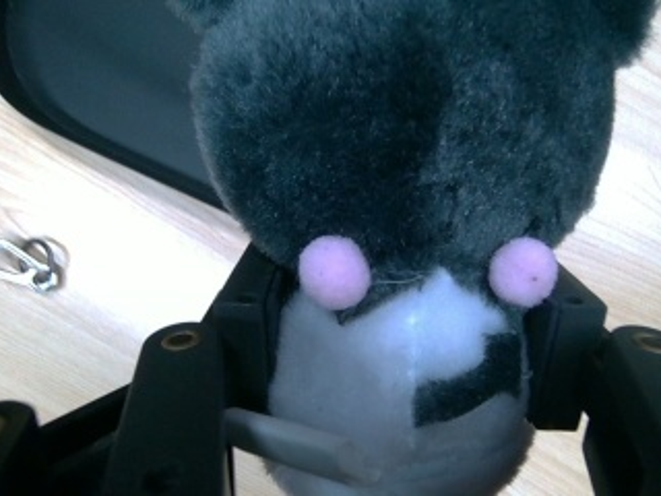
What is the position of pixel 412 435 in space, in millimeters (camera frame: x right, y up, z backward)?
(13, -29, -70)

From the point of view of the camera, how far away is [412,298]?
0.07 m

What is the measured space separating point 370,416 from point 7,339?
0.33 metres

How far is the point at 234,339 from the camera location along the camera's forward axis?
0.08 meters

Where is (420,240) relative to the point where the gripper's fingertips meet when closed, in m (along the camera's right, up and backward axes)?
(0.000, 0.008, 0.041)

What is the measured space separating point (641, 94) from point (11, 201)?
0.42 meters

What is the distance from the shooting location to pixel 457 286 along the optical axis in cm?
7.4

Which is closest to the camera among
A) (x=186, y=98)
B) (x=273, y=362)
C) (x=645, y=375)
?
(x=645, y=375)

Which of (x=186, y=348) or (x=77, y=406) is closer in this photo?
(x=186, y=348)

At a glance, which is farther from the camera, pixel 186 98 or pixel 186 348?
pixel 186 98

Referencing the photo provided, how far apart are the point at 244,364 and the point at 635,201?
0.967ft

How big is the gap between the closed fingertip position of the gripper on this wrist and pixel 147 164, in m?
0.24

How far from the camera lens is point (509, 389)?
7.6 centimetres

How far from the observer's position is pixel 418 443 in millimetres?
70

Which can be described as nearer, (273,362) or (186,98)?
(273,362)

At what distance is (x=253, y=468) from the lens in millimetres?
303

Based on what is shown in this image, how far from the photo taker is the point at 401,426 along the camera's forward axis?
0.230 feet

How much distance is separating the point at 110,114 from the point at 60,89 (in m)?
0.04

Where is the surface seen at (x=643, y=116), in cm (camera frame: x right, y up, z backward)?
(20.1, 8.4, -27.6)

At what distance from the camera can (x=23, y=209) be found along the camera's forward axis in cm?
31.0

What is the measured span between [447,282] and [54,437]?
62 millimetres

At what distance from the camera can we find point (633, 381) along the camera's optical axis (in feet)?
0.20

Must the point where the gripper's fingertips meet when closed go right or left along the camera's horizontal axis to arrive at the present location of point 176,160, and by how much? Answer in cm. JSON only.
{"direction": "left", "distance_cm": 11.4}

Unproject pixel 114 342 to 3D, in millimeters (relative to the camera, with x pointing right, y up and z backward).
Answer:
(-144, -63, -307)

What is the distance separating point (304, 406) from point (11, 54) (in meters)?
0.34

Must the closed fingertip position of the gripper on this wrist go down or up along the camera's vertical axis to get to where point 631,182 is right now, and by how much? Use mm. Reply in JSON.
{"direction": "up", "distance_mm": 48}

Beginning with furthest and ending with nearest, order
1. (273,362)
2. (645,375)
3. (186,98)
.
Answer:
(186,98) → (273,362) → (645,375)
